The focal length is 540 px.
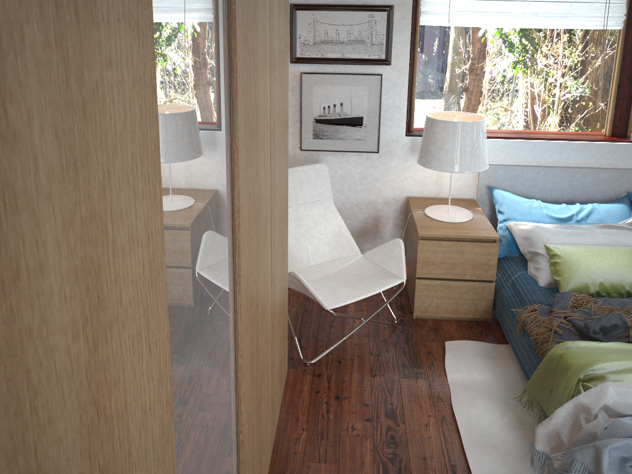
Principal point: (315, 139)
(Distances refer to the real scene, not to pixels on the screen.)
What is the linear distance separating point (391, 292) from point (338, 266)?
49cm

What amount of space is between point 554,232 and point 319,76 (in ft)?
5.29

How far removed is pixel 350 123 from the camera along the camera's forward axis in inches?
133

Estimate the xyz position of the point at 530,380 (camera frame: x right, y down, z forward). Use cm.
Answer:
(89, 100, 223)

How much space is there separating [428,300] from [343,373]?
0.68 metres

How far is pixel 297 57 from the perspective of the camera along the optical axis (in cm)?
332

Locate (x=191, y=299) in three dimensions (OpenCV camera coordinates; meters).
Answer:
(-0.20, 0.25, 0.85)

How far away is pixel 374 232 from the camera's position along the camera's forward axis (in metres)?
3.57

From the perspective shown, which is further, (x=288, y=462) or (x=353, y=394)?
(x=353, y=394)

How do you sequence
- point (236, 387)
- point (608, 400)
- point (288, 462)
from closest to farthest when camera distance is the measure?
point (236, 387), point (608, 400), point (288, 462)

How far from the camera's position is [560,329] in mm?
2369

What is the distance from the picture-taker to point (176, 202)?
0.76 m

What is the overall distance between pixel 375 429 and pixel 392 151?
168cm

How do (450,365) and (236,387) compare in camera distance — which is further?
(450,365)

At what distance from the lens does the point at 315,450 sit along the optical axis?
6.86ft

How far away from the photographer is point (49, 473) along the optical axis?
42 cm

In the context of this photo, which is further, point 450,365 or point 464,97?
point 464,97

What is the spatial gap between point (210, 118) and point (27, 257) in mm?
560

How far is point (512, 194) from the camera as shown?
129 inches

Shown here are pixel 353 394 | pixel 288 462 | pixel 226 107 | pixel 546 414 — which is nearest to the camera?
pixel 226 107

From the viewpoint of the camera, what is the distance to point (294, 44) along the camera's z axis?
3295 mm

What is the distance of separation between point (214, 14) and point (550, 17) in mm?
2877

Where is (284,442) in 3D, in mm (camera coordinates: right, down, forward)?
(-123, 1197, 2128)
